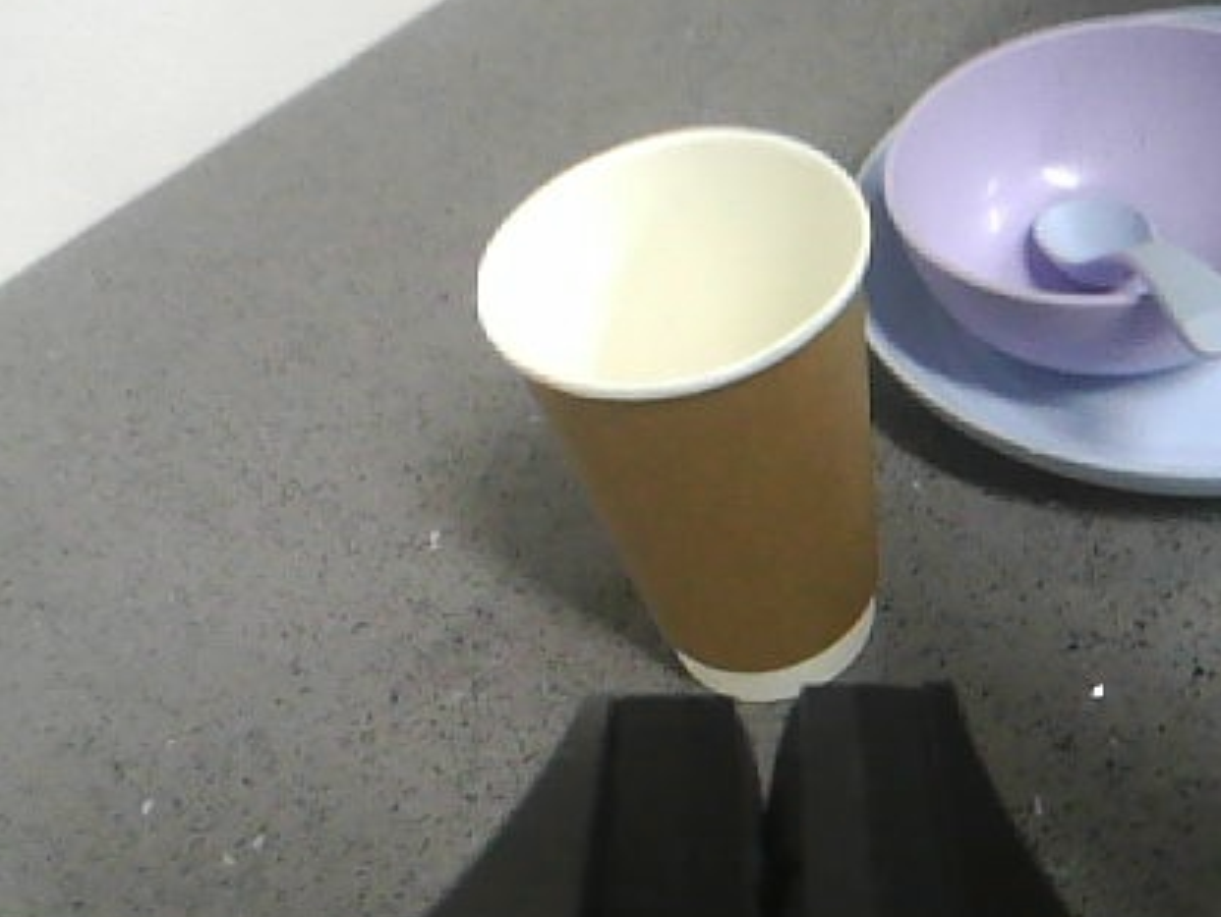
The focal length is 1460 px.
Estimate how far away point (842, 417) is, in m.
0.334
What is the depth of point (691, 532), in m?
0.340
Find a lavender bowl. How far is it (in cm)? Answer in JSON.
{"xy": [1201, 122], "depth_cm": 47.2}
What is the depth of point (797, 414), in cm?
31.8
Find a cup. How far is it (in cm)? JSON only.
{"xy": [670, 299], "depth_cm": 37.3}
